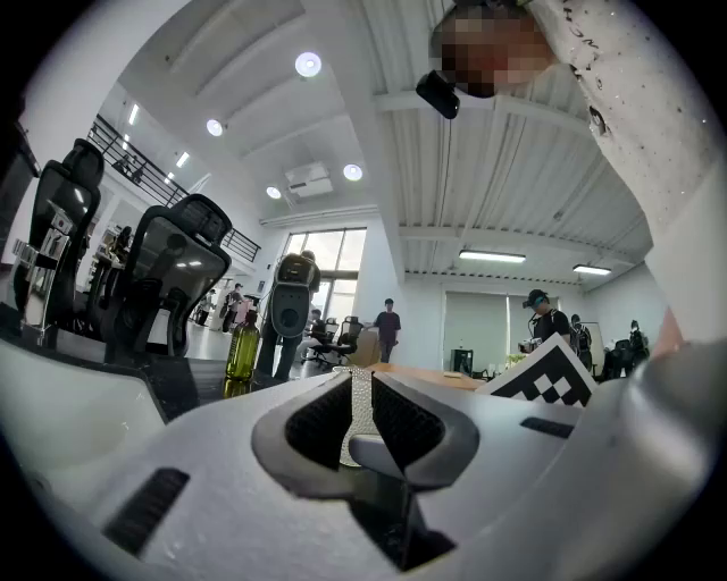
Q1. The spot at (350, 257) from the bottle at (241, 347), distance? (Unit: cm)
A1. 504.1cm

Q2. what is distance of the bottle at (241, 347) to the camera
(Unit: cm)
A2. 29.7cm

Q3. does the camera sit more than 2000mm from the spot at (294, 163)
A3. Yes

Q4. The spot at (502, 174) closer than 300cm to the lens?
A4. Yes

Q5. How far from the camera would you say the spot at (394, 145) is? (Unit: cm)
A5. 169.4cm

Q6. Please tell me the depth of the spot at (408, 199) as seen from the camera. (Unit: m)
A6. 2.492m

